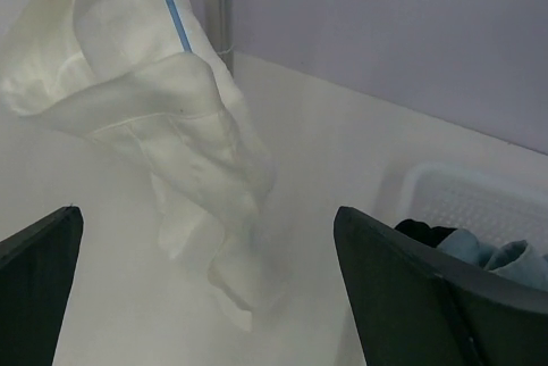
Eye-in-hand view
Prompt: Suppose you drive the end effector forward by 9cm. Would you still come up short of the point at (418,226)? (Y/N)
Response: Y

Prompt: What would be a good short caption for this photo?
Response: Gripper above rumpled white fabric

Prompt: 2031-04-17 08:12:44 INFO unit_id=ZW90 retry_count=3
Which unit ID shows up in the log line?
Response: ZW90

Prompt: In order to align with the point at (418,226), should the arm translate left or right?
Response: right

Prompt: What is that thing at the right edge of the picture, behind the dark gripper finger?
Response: It's a whitish plastic basket with some fabric inside.

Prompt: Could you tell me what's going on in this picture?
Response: A crumpled white cloth with a blue stripe lies on a pale surface, partly bunched up. Dark gripper fingers reach in from the bottom of the view, and a white plastic basket holding dark and bluish fabric sits to the right.

